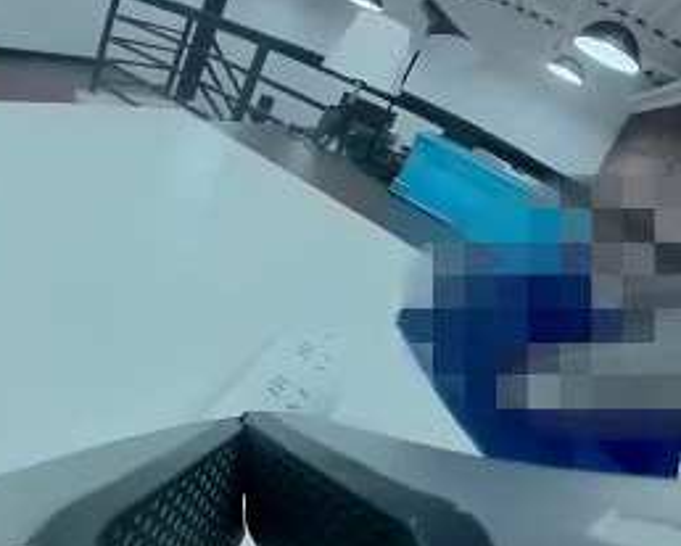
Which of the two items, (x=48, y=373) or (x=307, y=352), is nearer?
(x=48, y=373)

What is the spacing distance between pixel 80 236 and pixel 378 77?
833 millimetres

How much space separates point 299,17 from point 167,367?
541.1cm

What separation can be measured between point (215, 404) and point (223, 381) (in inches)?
0.78

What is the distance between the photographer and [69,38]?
2495 millimetres

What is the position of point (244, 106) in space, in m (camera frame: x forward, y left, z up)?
(1.864, 0.465, 0.845)

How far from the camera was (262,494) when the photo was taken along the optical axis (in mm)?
101

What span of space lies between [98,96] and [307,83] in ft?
7.141

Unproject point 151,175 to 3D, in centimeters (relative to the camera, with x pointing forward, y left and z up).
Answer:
(39.5, 20.6, 10.6)

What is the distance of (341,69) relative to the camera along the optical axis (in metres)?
0.896

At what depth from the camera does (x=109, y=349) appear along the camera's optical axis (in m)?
0.204

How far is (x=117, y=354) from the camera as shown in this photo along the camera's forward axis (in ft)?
0.672

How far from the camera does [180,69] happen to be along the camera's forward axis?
8.265 ft

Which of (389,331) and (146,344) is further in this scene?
(389,331)

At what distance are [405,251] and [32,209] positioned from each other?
0.461 meters

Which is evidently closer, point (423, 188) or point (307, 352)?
point (307, 352)

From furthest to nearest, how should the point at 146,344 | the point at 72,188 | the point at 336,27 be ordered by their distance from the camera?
the point at 336,27
the point at 72,188
the point at 146,344

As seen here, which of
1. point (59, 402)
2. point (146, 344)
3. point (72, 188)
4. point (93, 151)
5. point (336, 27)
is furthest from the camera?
point (336, 27)

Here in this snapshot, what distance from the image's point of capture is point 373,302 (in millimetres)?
411

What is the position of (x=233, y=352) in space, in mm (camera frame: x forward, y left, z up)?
(260, 69, -54)

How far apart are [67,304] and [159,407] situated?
0.088 metres

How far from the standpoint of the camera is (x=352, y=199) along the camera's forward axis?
0.700 m

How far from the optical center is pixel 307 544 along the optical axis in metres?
0.089
